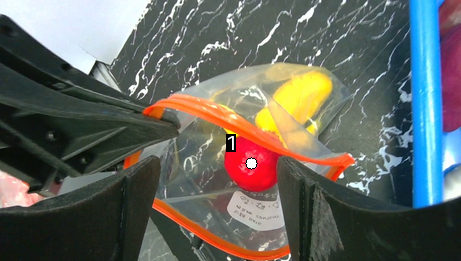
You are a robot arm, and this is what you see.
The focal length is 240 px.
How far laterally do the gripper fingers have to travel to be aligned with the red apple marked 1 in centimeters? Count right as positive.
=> 3.0
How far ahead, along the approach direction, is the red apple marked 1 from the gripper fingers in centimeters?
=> 4.4
